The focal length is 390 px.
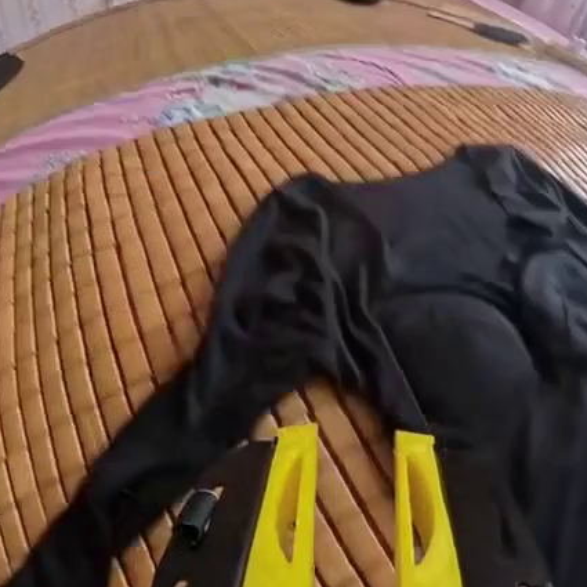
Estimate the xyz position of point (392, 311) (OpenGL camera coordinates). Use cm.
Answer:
(7.5, -1.2, -29.5)

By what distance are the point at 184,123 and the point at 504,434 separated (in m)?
0.51

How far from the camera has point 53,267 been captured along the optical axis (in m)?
0.35

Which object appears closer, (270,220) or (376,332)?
(376,332)

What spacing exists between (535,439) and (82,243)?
1.398 feet

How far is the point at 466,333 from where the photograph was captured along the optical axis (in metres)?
0.28

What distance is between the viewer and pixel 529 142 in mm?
512

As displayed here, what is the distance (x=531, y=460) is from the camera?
0.703ft

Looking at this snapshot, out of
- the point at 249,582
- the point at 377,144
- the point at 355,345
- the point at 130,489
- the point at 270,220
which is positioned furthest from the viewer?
the point at 377,144

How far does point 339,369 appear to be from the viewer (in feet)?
0.90

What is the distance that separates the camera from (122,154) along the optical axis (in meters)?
0.46

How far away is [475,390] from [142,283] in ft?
0.91

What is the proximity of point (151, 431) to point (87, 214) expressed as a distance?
256 millimetres

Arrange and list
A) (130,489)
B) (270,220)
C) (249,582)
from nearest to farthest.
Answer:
(249,582) < (130,489) < (270,220)

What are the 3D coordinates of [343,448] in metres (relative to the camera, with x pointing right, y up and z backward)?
(0.032, -0.101, -0.241)

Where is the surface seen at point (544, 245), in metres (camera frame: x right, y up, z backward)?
(0.258, 0.068, -0.366)

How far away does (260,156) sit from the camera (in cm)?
44.4

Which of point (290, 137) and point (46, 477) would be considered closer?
point (46, 477)

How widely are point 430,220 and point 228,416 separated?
268 mm

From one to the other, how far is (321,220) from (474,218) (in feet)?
0.53

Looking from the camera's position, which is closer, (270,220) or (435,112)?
(270,220)

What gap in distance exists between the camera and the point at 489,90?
2.029 ft

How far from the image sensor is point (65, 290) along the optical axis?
0.33 metres
